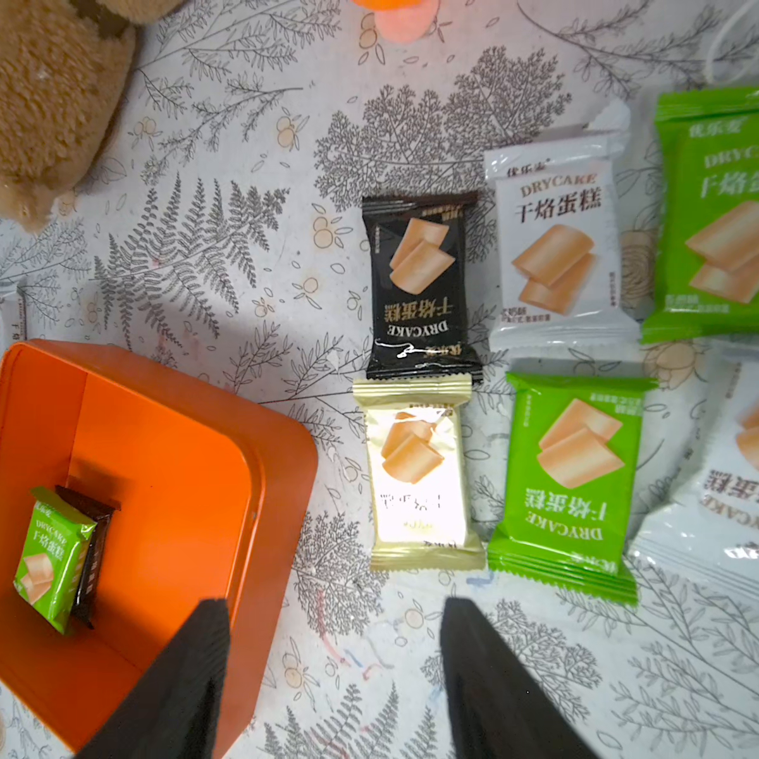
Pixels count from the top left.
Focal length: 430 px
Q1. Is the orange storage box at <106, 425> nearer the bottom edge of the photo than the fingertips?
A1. no

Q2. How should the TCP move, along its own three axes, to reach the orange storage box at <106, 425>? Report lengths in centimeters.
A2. left by 15.8 centimeters, then down by 6.8 centimeters, then forward by 18.3 centimeters

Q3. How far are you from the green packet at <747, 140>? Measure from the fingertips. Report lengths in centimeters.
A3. 19.8 centimeters

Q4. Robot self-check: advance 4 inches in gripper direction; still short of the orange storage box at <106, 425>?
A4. yes

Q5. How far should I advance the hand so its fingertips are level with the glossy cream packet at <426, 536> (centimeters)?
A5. 8.1 centimeters

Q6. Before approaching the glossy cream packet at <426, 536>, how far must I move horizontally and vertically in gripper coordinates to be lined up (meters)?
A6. right by 0.041 meters, then down by 0.058 meters

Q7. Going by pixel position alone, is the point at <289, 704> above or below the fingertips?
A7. below

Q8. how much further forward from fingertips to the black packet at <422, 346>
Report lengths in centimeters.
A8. 11.6 centimeters

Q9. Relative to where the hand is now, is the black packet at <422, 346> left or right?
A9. right

